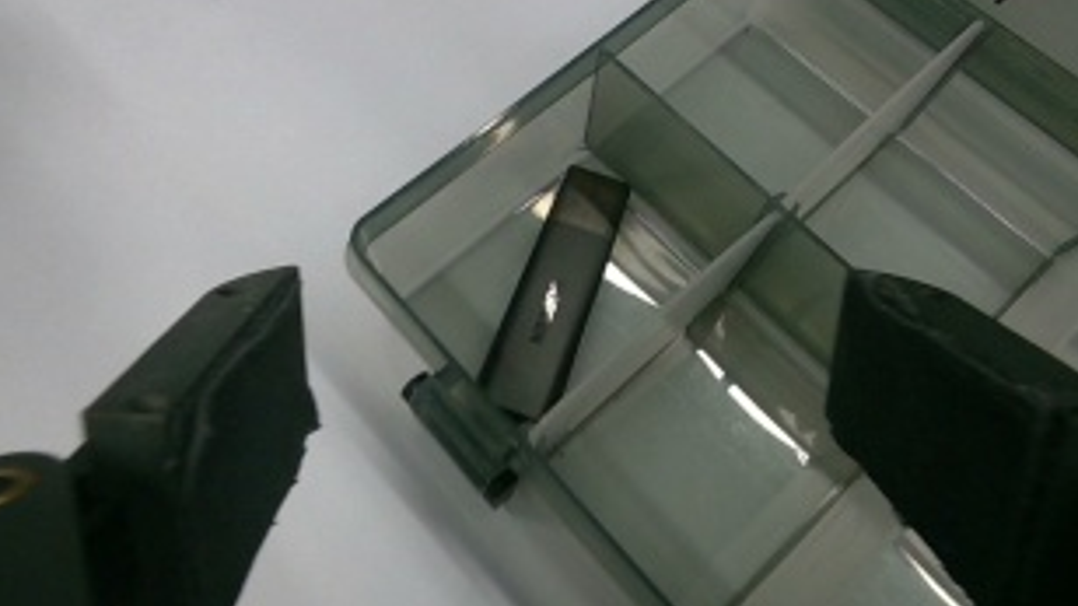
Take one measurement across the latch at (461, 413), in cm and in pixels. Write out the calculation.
True span ≈ 2.3 cm
Endpoints: (428, 373), (514, 476)
Span in the image = √((514 - 428)² + (476 - 373)²) = 134 px
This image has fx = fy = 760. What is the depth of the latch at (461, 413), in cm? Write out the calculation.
Depth = focal length · true span / span in the image = 760 · 2.3 / 134 = 13.0 cm
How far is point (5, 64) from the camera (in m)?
0.201
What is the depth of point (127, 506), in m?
0.063
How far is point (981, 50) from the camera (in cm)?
16.0
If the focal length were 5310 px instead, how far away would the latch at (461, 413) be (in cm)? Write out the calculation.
Depth = focal length · true span / span in the image = 5310 · 2.3 / 134 = 91.1 cm
